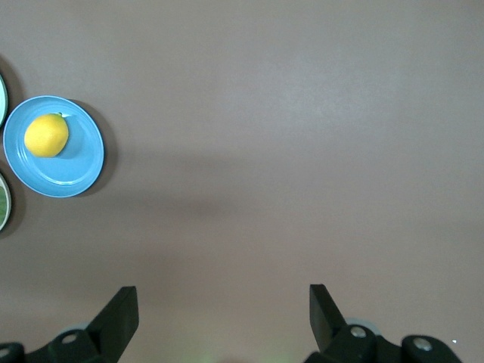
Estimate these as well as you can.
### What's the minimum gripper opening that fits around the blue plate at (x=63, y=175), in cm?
19.9 centimetres.

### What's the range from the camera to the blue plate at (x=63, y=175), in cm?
58.7 centimetres.

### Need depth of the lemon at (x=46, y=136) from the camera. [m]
0.526 metres.

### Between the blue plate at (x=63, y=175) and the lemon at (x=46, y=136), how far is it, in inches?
3.7 inches.

